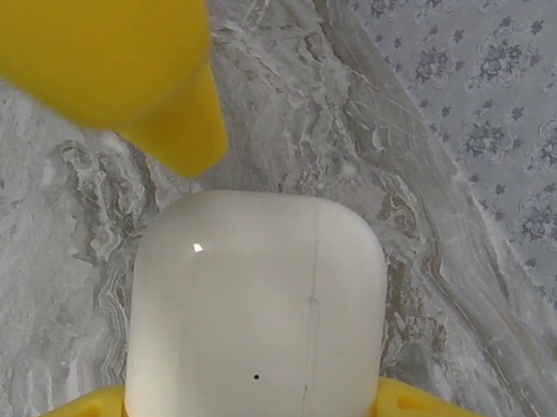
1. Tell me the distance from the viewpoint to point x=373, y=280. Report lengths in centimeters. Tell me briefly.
The distance from the camera to point x=373, y=280 is 8.2 cm.
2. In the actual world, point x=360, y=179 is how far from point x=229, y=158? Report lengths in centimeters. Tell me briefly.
A straight line from point x=360, y=179 to point x=229, y=158 would be 14.4 cm long.
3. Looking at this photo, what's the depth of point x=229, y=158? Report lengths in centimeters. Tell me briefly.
The camera is separated from point x=229, y=158 by 42.8 cm.
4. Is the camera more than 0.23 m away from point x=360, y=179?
yes
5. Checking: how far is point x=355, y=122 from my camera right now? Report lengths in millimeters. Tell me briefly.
Point x=355, y=122 sits 540 mm from the camera.
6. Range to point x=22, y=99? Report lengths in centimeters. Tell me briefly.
Relative to the camera, point x=22, y=99 sits at a depth of 36.2 cm.
